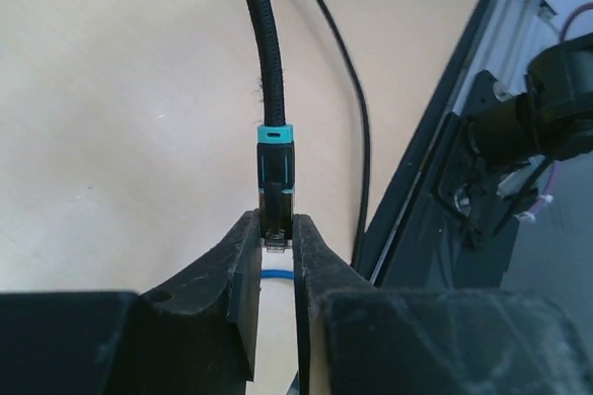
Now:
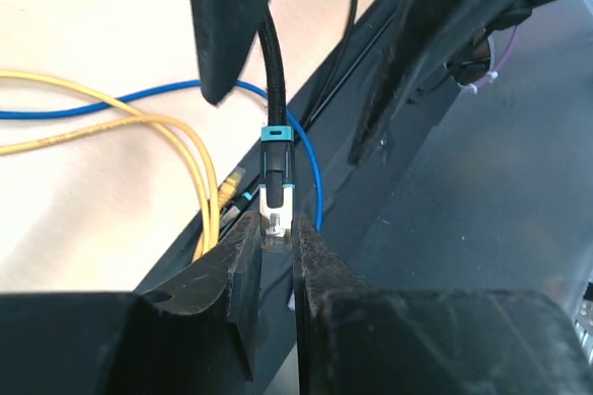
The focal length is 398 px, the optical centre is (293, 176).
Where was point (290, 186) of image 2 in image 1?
moved
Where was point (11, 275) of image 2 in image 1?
out of view
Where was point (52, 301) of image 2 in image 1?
on the gripper
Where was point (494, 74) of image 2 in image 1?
[548, 197]
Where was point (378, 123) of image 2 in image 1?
moved
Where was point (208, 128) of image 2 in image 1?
hidden
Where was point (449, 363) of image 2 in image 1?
on the gripper
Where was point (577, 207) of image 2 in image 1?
out of view
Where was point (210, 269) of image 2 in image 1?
on the gripper
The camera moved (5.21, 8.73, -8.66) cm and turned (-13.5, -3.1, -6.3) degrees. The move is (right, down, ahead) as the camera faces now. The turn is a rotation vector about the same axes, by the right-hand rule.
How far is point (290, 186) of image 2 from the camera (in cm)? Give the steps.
Same point in image 1: it moved, so can't triangulate
Estimated depth ≈ 13.9 cm
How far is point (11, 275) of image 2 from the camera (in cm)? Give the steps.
Same point in image 1: out of view, so can't triangulate
Estimated depth ≈ 29.4 cm
